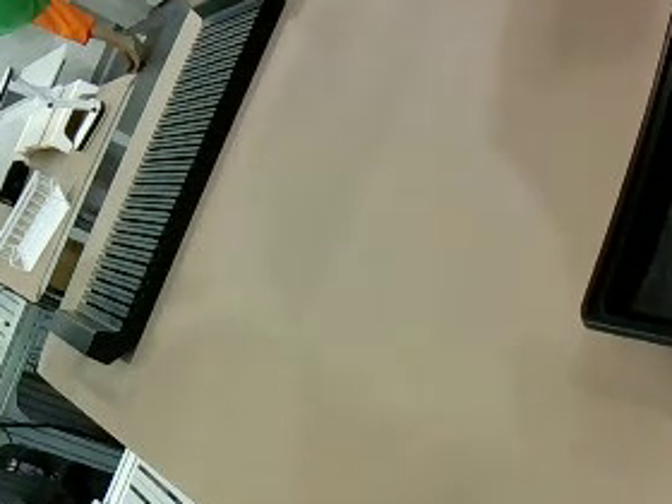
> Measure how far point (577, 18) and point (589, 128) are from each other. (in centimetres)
9.1 centimetres
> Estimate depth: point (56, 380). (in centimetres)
106.0 centimetres
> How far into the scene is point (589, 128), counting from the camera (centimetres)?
48.8 centimetres
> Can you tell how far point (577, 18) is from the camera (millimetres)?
534 millimetres
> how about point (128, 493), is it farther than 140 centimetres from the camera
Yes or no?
no
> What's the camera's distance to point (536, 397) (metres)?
0.436 metres
